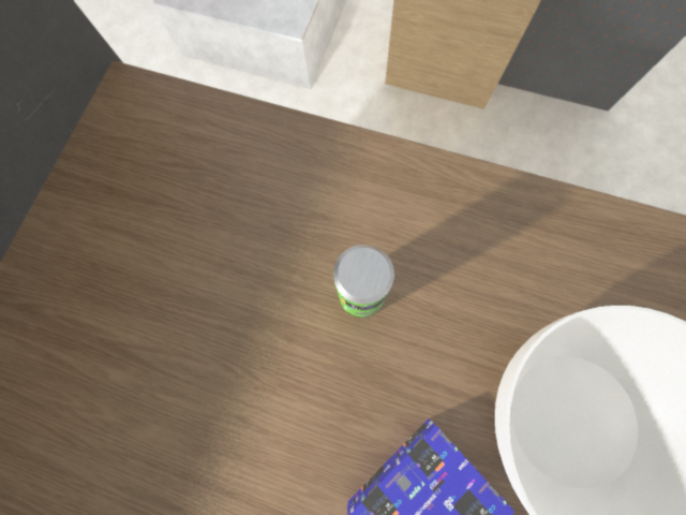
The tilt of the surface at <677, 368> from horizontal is 69 degrees.
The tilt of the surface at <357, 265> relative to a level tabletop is 0 degrees.
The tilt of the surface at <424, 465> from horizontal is 0 degrees.
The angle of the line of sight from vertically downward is 14 degrees.
